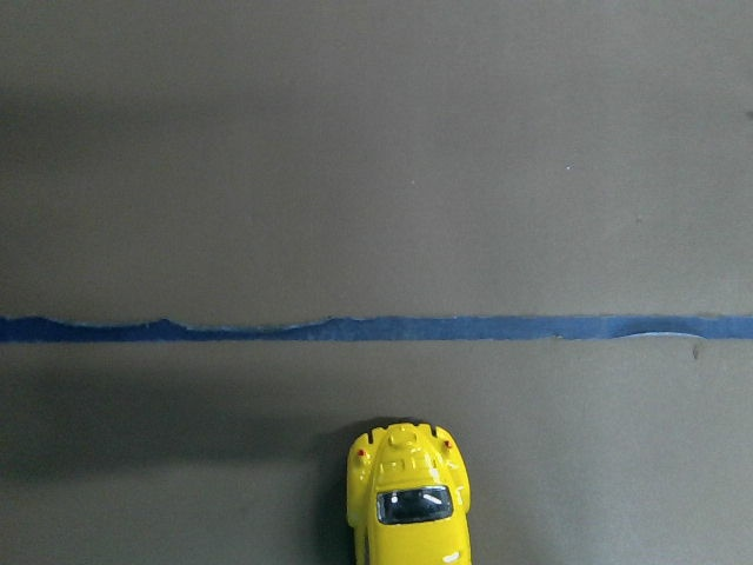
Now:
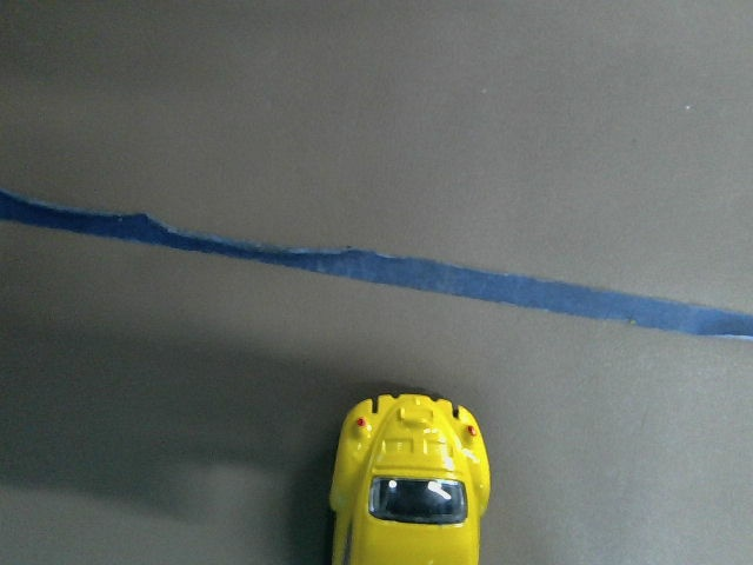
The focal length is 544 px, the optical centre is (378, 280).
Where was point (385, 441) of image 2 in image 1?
[382, 464]
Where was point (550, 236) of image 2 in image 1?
[483, 282]
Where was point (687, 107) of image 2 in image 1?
[569, 168]
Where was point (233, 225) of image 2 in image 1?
[237, 315]
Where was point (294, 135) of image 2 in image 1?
[274, 239]
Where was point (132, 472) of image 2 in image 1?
[184, 527]
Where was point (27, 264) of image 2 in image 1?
[78, 373]
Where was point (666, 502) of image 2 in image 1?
[614, 474]
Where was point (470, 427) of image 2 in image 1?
[446, 442]
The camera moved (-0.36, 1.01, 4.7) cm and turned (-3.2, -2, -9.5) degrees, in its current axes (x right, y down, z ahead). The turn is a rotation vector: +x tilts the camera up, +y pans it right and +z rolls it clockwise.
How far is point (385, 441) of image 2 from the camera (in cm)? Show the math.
In image 1: (382, 464)
Lens distortion: small
Without the rotation = (382, 464) rotated by (3.2, 2, 9.5) degrees = (373, 431)
Disparity in x = 373 - 385 = -12 px
Pixels from centre = 373 - 378 = -5 px
Depth = (focal length * move right - pixels from centre * move ahead) / disparity = (544 * (-0.36) - (-5) * 4.7) / (-12) = (-195.84 - (-23.5)) / (-12) = -172.34 / (-12) = 14.4 cm
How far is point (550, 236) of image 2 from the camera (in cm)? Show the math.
In image 1: (483, 282)
Lens distortion: small
Without the rotation = (483, 282) rotated by (3.2, 2, 9.5) degrees = (504, 271)
Disparity in x = 504 - 550 = -46 px
Pixels from centre = 504 - 378 = 126 px
Depth = (focal length * move right - pixels from centre * move ahead) / disparity = (544 * (-0.36) - 126 * 4.7) / (-46) = (-195.84 - 592.2) / (-46) = -788.04 / (-46) = 17.1 cm
